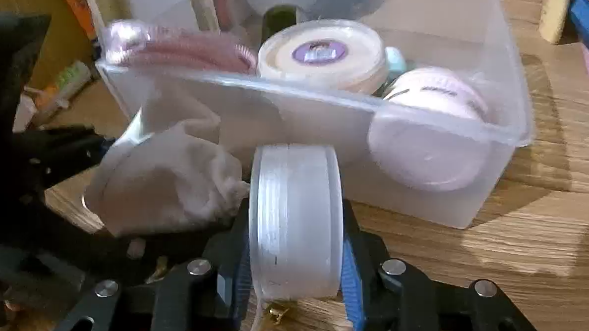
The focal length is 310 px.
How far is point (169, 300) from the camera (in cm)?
6.3
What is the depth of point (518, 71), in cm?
10.6
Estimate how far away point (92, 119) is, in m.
0.282
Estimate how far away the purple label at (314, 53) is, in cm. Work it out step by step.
Real size ≈ 3.0 cm
Edges: (291, 56), (348, 50)
Size in the image = sqrt((348 - 291)^2 + (56 - 50)^2) = 57 px
Depth = focal length * real size / size in the image = 310 * 3.0 / 57 = 16.3 cm
